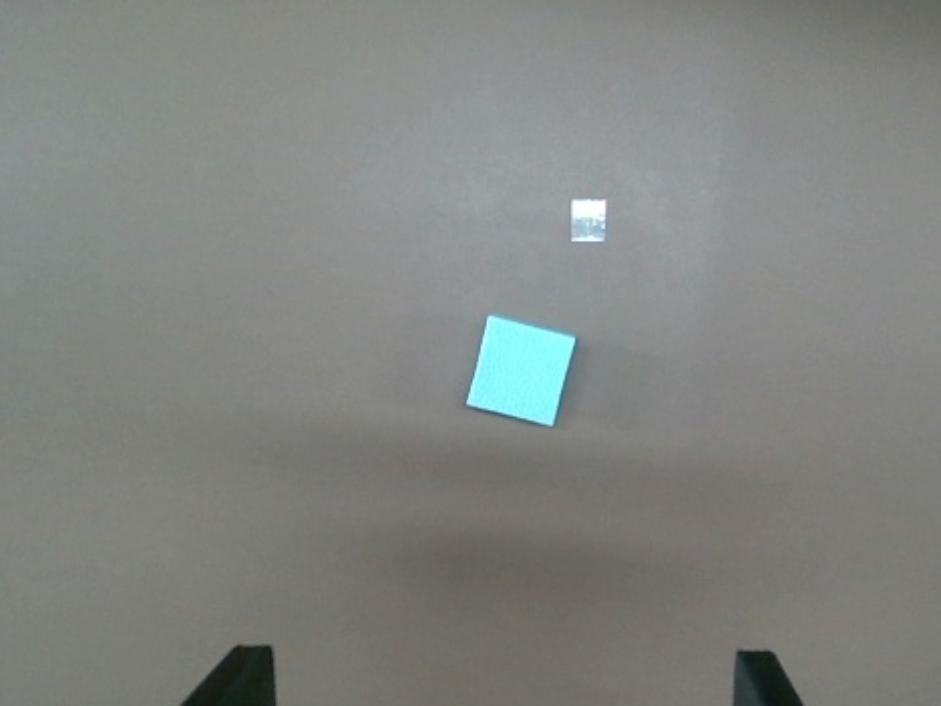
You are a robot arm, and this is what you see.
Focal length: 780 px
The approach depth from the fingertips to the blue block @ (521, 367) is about 13.9 in.
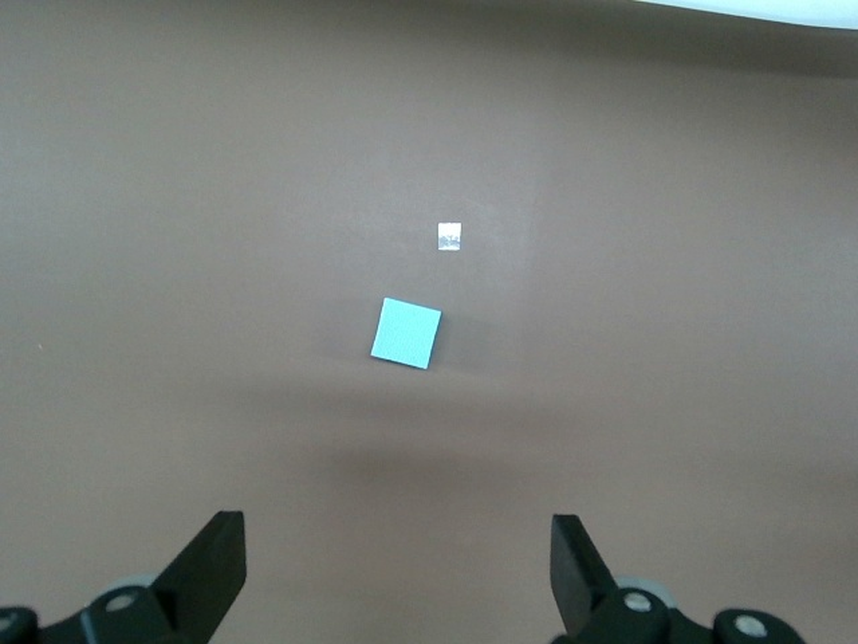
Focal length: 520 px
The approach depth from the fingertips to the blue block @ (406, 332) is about 14.5 in.
